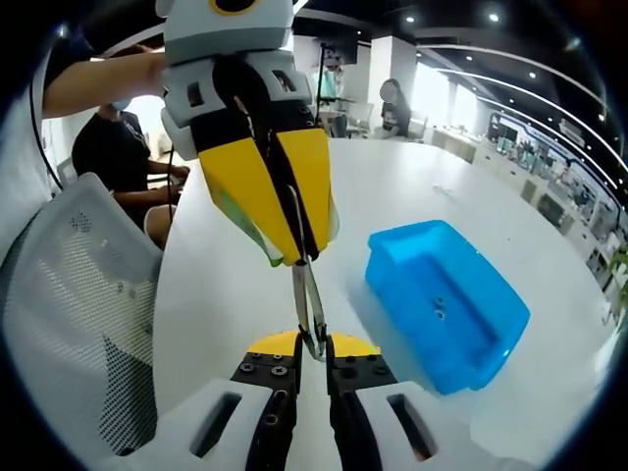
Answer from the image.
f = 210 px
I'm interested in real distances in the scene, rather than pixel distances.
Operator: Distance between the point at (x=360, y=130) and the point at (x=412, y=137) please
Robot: 102.2 centimeters
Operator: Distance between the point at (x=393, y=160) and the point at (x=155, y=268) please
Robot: 65.2 centimeters
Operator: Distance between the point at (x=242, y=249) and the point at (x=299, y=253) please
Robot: 19.6 centimeters
